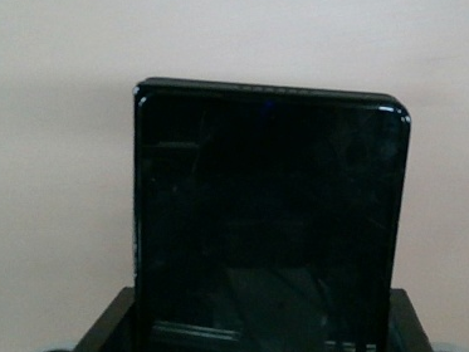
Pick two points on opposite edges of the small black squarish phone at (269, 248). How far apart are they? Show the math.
True size ≈ 7.0 cm
Edges: (135, 248), (394, 248)
Size in pixels = 394 − 135 = 259 px
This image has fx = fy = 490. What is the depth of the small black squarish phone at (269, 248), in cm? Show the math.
Distance from the camera = focal length × true size / size in pixels = 490 × 7.0 / 259 = 13.2 cm
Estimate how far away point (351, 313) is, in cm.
13.3
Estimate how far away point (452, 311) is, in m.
0.313
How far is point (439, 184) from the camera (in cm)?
29.8
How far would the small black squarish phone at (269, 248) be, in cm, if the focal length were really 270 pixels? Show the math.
Distance from the camera = focal length × true size / size in pixels = 270 × 7.0 / 259 = 7.3 cm
